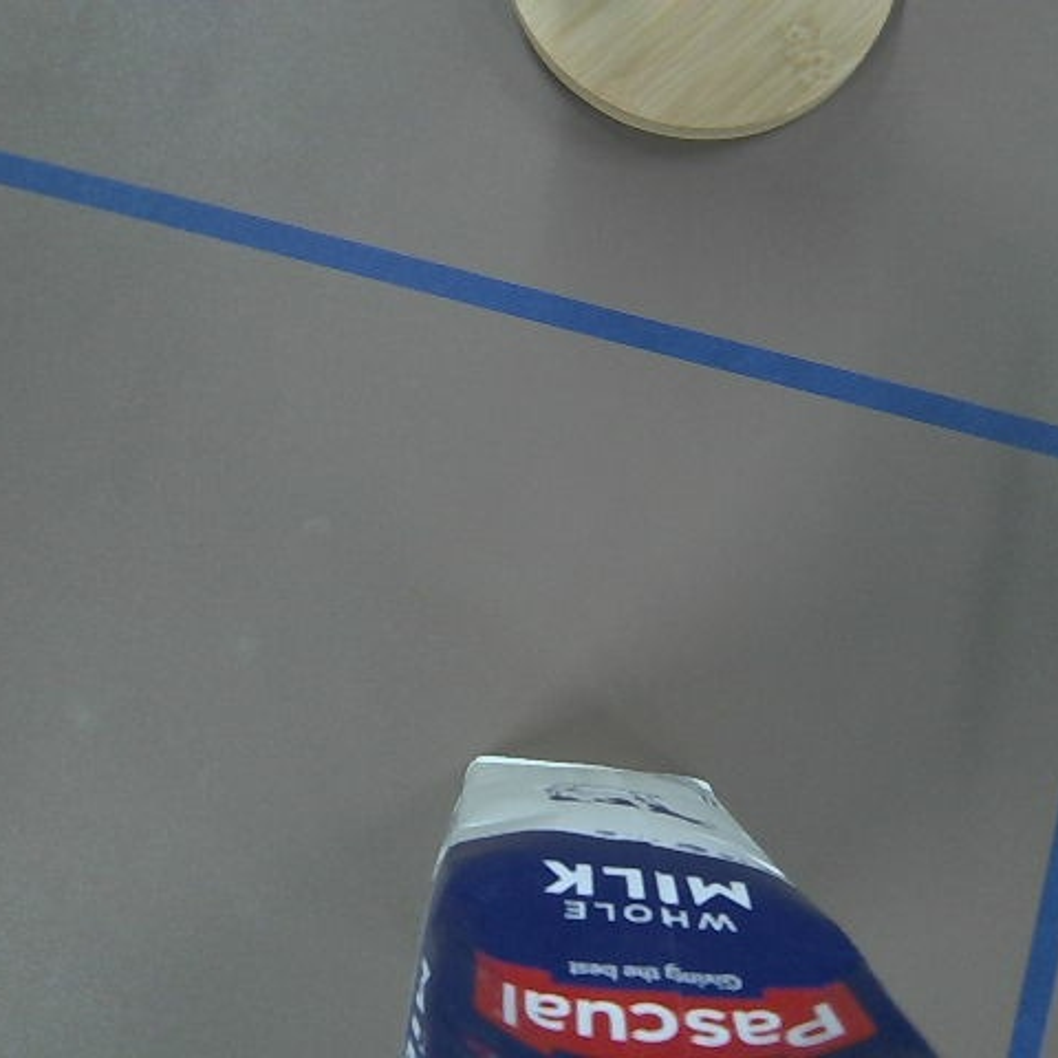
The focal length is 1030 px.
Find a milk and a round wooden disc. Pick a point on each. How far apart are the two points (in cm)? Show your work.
Milk: pixel (640, 929), depth ≈ 17.1 cm
Round wooden disc: pixel (704, 56), depth ≈ 32.5 cm
Offset across the image ≈ 21.9 cm
Depth offset = 32.5 − 17.1 = 15.4 cm
Distance = √(offset across the image² + depth offset²) = √(21.9² + 15.4²) = 26.8 cm
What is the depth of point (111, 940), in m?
0.305
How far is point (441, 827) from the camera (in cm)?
31.2
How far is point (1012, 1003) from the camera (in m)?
0.317
